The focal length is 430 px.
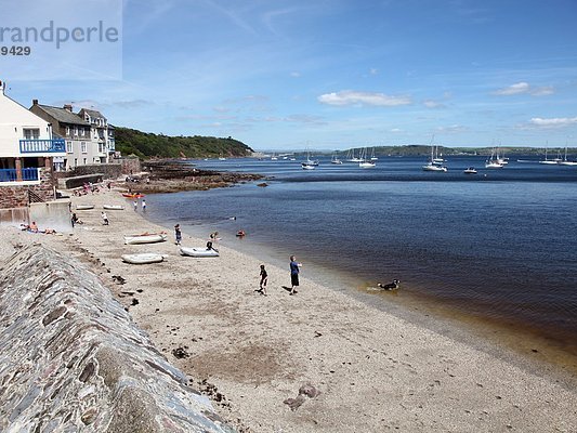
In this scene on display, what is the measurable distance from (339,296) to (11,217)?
2826 cm

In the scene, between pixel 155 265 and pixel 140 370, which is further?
pixel 155 265

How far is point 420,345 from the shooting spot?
15.6 meters

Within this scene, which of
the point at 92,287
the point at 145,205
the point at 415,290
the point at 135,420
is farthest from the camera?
the point at 145,205

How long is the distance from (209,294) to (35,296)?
12.9 metres

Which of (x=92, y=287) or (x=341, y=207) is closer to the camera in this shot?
(x=92, y=287)

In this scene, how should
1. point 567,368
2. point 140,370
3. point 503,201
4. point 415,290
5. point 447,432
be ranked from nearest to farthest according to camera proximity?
point 140,370, point 447,432, point 567,368, point 415,290, point 503,201

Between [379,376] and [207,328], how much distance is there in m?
6.69

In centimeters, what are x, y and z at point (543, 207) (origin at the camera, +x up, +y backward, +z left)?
(126, -6006, -3524)

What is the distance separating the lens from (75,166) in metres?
72.6

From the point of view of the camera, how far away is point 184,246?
31946mm

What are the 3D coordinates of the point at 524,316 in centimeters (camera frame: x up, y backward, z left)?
(-453, -1965, -1066)

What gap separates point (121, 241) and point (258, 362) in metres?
22.0

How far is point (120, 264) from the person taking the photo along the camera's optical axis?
2520cm

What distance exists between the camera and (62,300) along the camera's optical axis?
23.6 ft

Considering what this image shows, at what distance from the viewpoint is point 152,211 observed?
53935 millimetres

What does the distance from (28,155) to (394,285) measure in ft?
110

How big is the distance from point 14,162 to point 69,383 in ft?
137

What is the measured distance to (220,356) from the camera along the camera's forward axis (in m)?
14.2

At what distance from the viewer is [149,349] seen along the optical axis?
6.94m

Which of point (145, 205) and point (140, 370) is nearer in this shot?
point (140, 370)

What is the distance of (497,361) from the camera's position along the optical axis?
14.8 meters

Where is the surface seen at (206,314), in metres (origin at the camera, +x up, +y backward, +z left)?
(-4.07, -17.90, 3.41)
